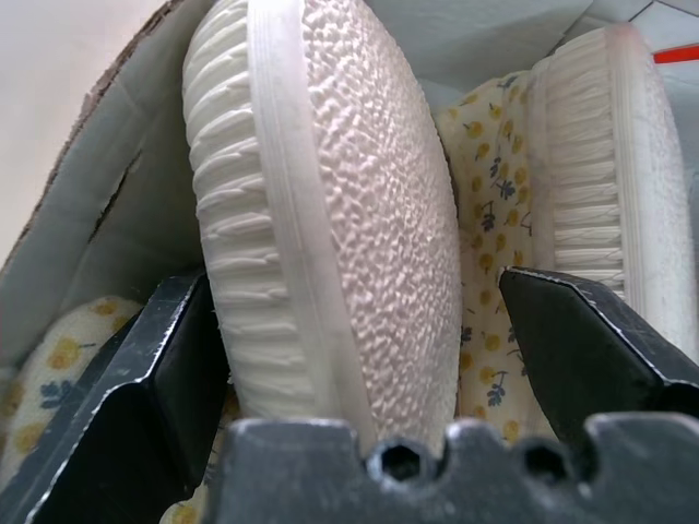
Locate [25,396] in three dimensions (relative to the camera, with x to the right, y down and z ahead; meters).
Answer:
(-0.052, 0.022, 0.069)

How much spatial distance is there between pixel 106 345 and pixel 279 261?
1.13 inches

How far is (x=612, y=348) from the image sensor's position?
6.5 cm

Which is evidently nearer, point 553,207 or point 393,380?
point 393,380

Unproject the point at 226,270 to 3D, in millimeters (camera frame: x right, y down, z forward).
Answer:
(-18, 1, 64)

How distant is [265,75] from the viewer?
62 mm

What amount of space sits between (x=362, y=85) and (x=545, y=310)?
54 millimetres

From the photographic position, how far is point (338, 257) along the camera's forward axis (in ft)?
0.199

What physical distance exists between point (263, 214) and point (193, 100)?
2.3cm

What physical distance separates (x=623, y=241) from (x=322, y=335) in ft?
0.247

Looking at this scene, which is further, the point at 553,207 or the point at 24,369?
the point at 553,207

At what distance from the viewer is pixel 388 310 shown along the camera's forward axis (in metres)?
0.067

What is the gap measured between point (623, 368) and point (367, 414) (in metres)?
0.038

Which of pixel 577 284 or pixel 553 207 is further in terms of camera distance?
pixel 553 207

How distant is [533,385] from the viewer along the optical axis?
86 millimetres

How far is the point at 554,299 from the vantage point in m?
0.079

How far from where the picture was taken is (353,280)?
0.201ft

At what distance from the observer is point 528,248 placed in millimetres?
112

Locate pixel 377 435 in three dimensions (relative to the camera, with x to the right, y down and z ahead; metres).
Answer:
(0.005, 0.025, 0.062)

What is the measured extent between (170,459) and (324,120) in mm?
55

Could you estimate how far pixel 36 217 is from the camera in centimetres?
6.5
